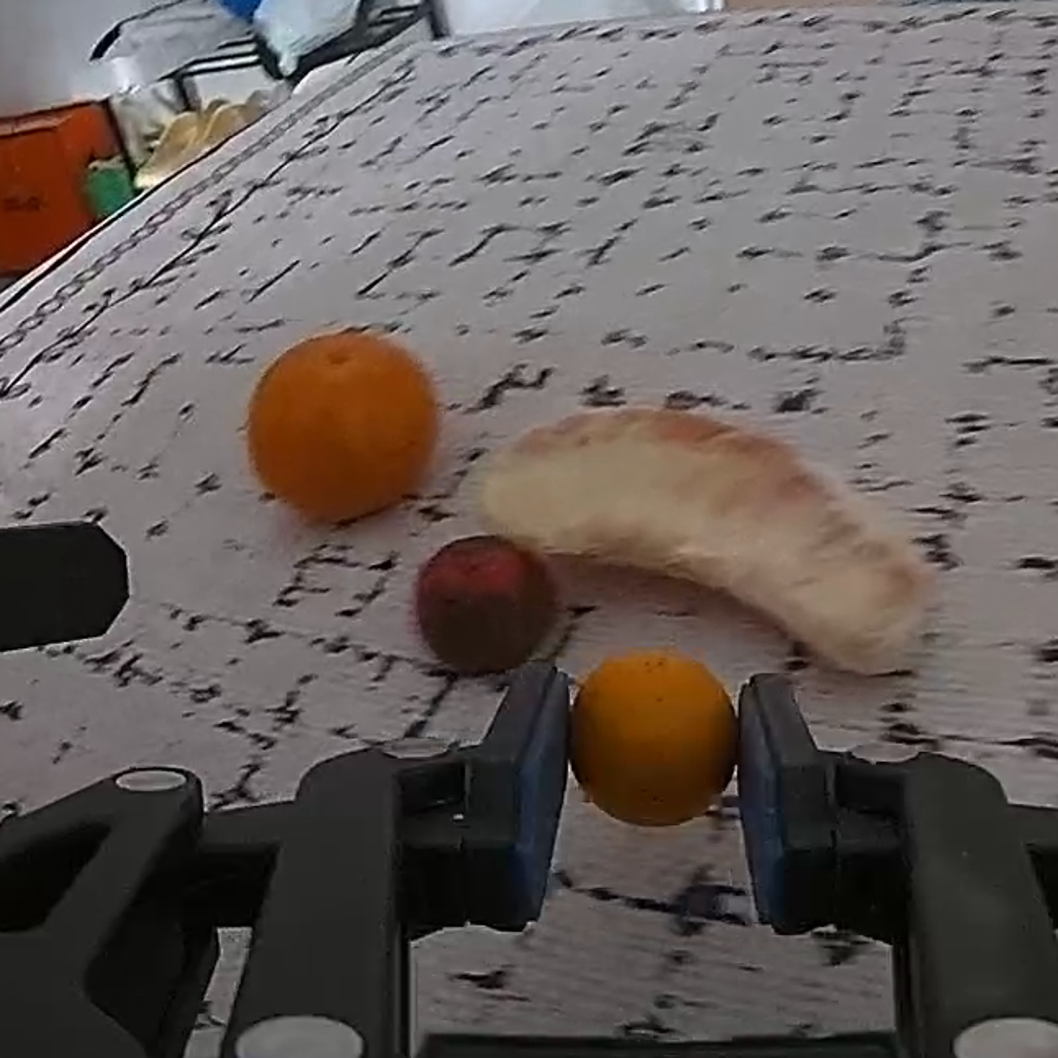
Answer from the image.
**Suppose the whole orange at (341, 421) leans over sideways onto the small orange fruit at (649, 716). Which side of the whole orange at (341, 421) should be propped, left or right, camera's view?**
Right.

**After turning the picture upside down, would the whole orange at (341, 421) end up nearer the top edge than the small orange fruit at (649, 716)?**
No.

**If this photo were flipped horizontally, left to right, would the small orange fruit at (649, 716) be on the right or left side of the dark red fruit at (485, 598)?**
Left.

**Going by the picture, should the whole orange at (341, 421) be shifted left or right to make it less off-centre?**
Right.

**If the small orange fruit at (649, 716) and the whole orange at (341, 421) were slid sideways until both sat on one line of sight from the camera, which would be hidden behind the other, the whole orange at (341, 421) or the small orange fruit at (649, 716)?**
The whole orange.

